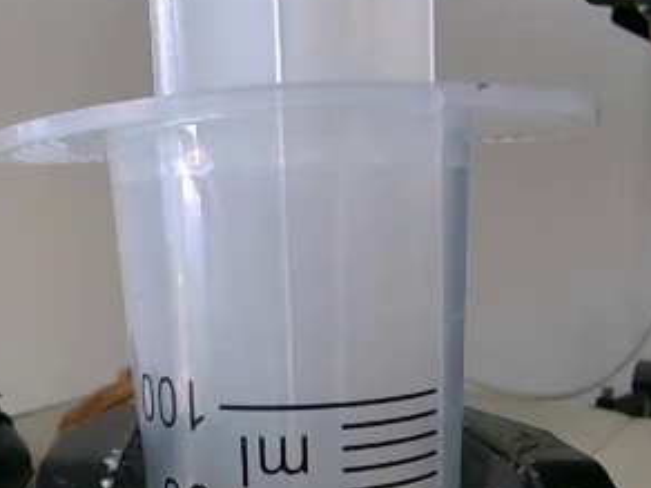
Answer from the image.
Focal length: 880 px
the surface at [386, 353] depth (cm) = 8.3
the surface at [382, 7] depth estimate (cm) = 8.9
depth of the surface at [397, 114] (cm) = 8.4
